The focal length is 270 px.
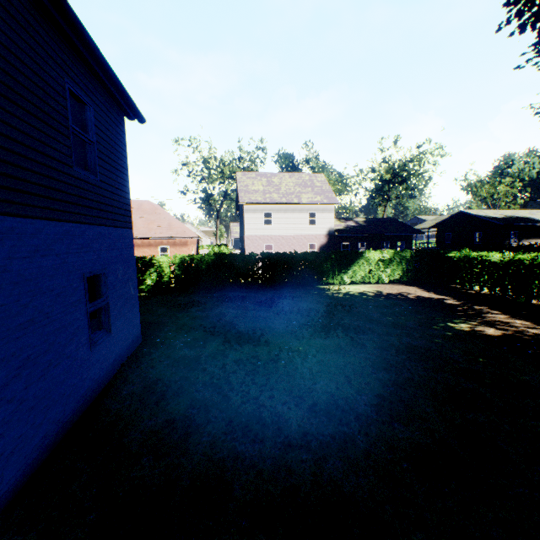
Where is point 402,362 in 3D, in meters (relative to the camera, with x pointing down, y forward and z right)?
(2.34, 6.84, 3.35)

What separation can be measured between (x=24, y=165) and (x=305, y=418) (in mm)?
5844

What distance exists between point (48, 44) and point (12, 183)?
2.69 metres

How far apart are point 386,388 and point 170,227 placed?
2763 cm

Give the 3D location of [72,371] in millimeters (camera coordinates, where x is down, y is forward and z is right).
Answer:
(1780, 4727, -3464)

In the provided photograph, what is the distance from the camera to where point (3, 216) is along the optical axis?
3.38m

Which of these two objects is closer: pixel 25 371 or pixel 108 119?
pixel 25 371

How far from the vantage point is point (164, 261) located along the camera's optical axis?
1602 centimetres

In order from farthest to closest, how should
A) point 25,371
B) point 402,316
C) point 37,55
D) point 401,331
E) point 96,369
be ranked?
point 402,316 → point 401,331 → point 96,369 → point 37,55 → point 25,371

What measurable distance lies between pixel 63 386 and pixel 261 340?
510cm

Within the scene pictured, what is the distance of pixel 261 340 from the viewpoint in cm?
846

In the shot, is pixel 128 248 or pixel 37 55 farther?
pixel 128 248

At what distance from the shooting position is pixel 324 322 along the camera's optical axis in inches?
395

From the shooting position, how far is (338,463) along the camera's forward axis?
12.5ft

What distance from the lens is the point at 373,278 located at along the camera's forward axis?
19000 mm

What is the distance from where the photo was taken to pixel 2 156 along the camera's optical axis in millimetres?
3389

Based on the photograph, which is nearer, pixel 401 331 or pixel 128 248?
pixel 128 248

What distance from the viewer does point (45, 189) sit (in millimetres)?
4180

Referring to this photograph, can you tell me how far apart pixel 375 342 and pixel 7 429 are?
26.5ft

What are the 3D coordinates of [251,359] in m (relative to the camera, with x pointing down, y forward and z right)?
(2.37, 7.12, -0.50)

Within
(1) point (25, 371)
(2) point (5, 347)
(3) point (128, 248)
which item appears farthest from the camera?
(3) point (128, 248)

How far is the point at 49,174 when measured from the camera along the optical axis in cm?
430

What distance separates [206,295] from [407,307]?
1031cm
